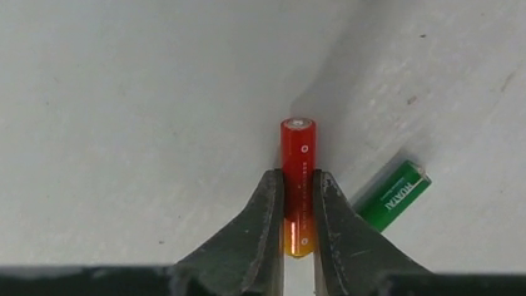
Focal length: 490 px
[request] With a horizontal ruler's zero at the left edge of the photo, which has the smaller reading, the green battery @ x=380, y=210 or the red battery @ x=299, y=132?
Options: the green battery | the red battery
[reply] the red battery
[request] If you slide a sheet of paper up over the printed photo from its bottom edge, which of the green battery @ x=380, y=210 or the red battery @ x=299, y=132 gets hidden first?
Options: the green battery | the red battery
[reply] the green battery
[request] To tow the green battery @ x=380, y=210 closer to the centre of the photo, which side of it should the rope be tied to, right or left?
Options: right | left
[reply] left
[request] Taking the top-left corner as the origin, which would have the minimum y pixel coordinate, the green battery @ x=380, y=210 or the red battery @ x=299, y=132?
Options: the green battery | the red battery
[reply] the red battery
